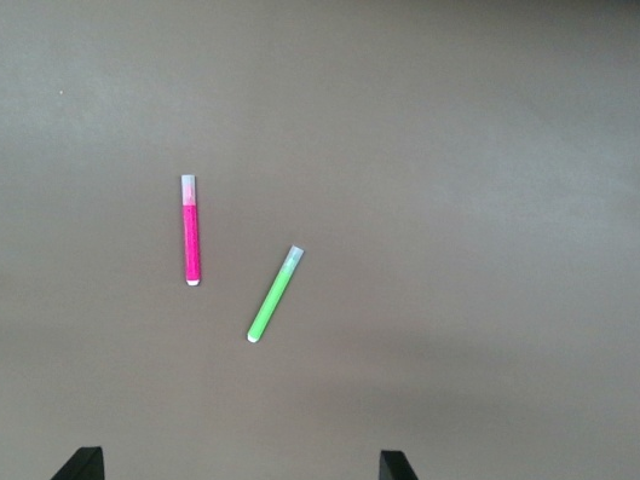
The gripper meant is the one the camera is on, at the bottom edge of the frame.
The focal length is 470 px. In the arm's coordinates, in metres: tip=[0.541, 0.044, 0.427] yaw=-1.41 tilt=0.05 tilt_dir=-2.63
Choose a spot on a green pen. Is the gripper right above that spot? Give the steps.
Green pen: at (275, 296)
Spot straight below the gripper: (259, 282)
Gap right in the image ≈ 0.019 m
Gap up in the image ≈ -0.017 m
Image right, in the arm's axes = (cos(yaw), sin(yaw)) = (cos(-1.41), sin(-1.41)) = (0.160, -0.987)
Image up, in the arm's axes = (-sin(yaw), cos(yaw)) = (0.987, 0.160)
Move = gap right × image right + gap up × image up = 0.019 × (0.160, -0.987) + (-0.017) × (0.987, 0.160) = (-0.014, -0.021) m
New position = tip + move = (0.541, 0.044) + (-0.014, -0.021) = (0.527, 0.023) m
Length of the move = √((-0.014)² + (-0.021)²) = 0.025 m
Lined up (within 0.02 m)? 0.025 ≥ 0.02, so no
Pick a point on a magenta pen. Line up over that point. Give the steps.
Magenta pen: at (191, 236)
Spot straight below the gripper: (259, 282)
Gap right in the image ≈ -0.080 m
Gap up in the image ≈ 0.060 m
Image right, in the arm's axes = (cos(yaw), sin(yaw)) = (cos(-1.41), sin(-1.41)) = (0.160, -0.987)
Image up, in the arm's axes = (-sin(yaw), cos(yaw)) = (0.987, 0.160)
Move = gap right × image right + gap up × image up = -0.080 × (0.160, -0.987) + 0.060 × (0.987, 0.160) = (0.046, 0.089) m
New position = tip + move = (0.541, 0.044) + (0.046, 0.089) = (0.587, 0.133) m
Length of the move = √(0.046² + 0.089²) = 0.100 m
Lined up already (within 0.02 m)? 0.100 ≥ 0.02, so no
